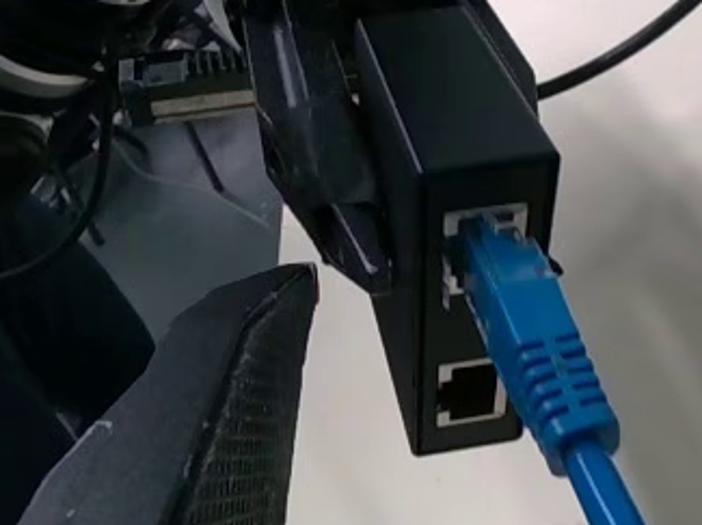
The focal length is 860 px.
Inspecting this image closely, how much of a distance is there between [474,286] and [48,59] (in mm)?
221

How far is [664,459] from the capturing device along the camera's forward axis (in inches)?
7.79

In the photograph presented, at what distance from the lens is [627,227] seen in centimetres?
25.7

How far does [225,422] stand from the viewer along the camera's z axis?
0.07m

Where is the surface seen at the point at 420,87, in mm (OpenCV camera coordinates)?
(10, -25, 120)

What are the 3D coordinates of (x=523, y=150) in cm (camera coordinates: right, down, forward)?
(2.2, -1.4, 10.8)

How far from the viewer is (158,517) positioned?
0.201ft

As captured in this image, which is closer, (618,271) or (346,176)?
(346,176)

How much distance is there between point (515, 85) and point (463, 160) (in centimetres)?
2.0

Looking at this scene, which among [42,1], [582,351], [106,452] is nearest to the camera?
[106,452]

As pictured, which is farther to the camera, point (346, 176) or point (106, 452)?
point (346, 176)

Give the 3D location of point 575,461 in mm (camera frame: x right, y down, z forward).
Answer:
(22, 20, 83)

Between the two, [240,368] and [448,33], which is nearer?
[240,368]

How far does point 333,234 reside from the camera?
129mm

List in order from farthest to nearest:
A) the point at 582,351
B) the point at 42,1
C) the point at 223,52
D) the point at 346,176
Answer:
the point at 42,1, the point at 223,52, the point at 346,176, the point at 582,351

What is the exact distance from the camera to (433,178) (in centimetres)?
10.7

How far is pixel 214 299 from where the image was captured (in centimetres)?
8.8

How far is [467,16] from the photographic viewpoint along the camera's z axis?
5.10 inches

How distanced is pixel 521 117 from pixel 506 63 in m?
0.03

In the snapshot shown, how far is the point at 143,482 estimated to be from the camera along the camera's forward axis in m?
0.06

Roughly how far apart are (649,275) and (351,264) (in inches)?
5.60

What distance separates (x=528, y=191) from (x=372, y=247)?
0.98 inches

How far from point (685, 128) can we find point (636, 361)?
0.307 ft
